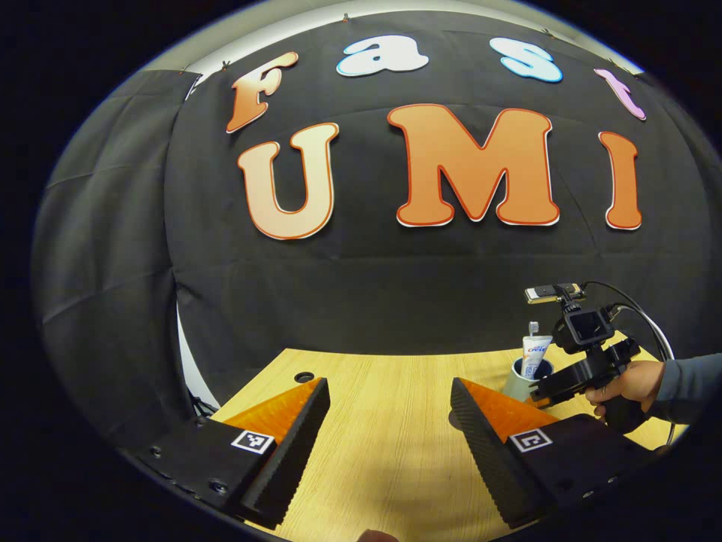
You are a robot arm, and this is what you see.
Now find how far point x=555, y=253 is from point x=332, y=103. Give it in inches.
Answer: approximately 28 in
Determine the distance from point x=251, y=223 to point x=507, y=121. Give it in inches.
Answer: approximately 28 in
Verify: point x=555, y=253 has smaller depth from the camera than point x=288, y=419.
Answer: no
Which has the larger depth value, point x=332, y=103 or point x=507, y=121?
Answer: point x=332, y=103
Measure point x=322, y=169 to point x=457, y=351, straight line. Give it in inches.
Answer: approximately 26 in
Point x=322, y=169 or point x=251, y=223, which one's closer?
Answer: point x=322, y=169
